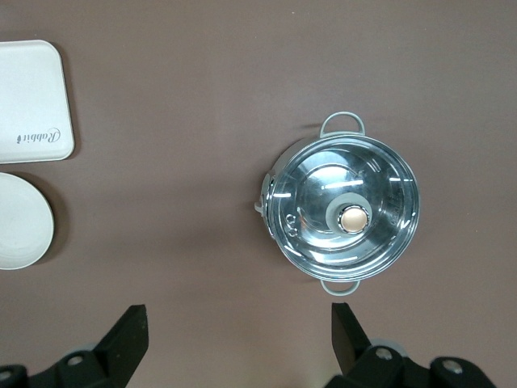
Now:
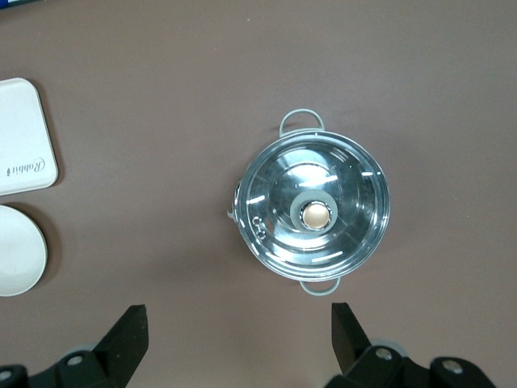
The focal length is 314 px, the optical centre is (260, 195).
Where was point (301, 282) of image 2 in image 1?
[322, 281]
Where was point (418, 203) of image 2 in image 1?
[434, 214]
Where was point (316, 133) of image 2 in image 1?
[358, 138]
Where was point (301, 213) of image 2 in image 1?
[340, 216]
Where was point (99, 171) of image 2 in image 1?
[119, 149]
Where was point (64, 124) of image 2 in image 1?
[86, 95]
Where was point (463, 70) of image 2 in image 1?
[493, 91]
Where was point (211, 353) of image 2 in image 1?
[214, 342]
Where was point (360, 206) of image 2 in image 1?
[382, 211]
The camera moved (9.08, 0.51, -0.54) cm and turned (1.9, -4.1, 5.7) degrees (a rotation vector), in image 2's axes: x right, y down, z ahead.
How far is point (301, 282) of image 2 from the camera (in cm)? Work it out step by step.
Match in image 1: (322, 281)
Lens distortion: small
With the camera's turn undone = (322, 281) rotated by (-1.9, 4.1, -5.7) degrees = (355, 286)
Parallax in x = 355 − 301 = 54 px
Pixels from centre = 355 − 260 = 95 px
Depth = (focal length × move right − pixels from centre × move ahead) ÷ parallax = (314 × 9.08 − 95 × (-0.54)) ÷ 54 = (2851.12 − (-51.3)) ÷ 54 = 2902.42 ÷ 54 = 53.7 cm
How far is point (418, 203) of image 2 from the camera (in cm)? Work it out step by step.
Match in image 1: (434, 214)
Lens distortion: small
With the camera's turn undone = (434, 214) rotated by (-1.9, 4.1, -5.7) degrees = (467, 206)
Parallax in x = 467 − 418 = 49 px
Pixels from centre = 467 − 260 = 207 px
Depth = (focal length × move right − pixels from centre × move ahead) ÷ parallax = (314 × 9.08 − 207 × (-0.54)) ÷ 49 = (2851.12 − (-111.78)) ÷ 49 = 2962.9 ÷ 49 = 60.5 cm
